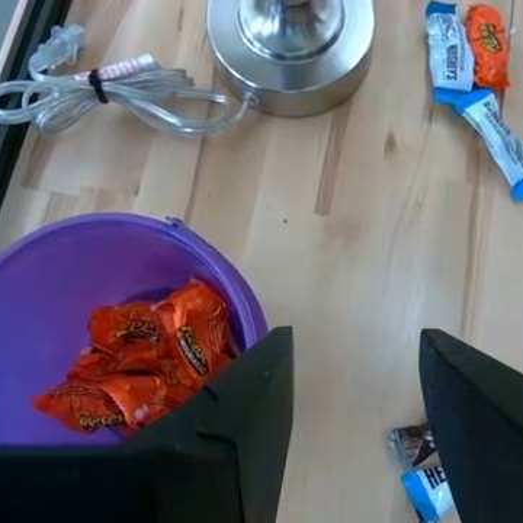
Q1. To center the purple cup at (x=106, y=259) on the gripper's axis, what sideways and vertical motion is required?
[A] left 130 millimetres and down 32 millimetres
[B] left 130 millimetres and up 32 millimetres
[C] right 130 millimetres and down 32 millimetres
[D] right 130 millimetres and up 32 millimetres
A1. A

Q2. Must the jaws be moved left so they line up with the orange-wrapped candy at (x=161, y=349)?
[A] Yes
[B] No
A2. A

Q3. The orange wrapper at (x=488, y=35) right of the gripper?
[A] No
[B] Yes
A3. B

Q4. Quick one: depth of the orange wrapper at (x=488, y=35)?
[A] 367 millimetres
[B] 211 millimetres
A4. A

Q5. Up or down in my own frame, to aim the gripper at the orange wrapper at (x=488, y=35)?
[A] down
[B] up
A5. B

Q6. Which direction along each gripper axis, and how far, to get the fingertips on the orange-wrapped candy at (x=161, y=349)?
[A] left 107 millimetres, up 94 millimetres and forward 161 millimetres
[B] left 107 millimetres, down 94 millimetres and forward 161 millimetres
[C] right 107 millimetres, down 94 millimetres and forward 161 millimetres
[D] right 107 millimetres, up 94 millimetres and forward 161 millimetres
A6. B

